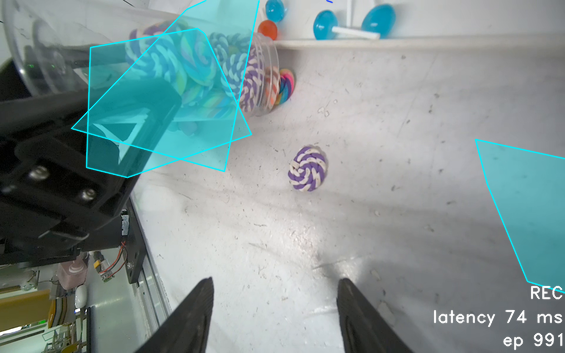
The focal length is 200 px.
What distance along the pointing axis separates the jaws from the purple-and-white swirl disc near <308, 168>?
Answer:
4.8cm in the pointing direction.
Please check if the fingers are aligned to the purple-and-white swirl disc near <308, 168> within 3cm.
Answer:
no
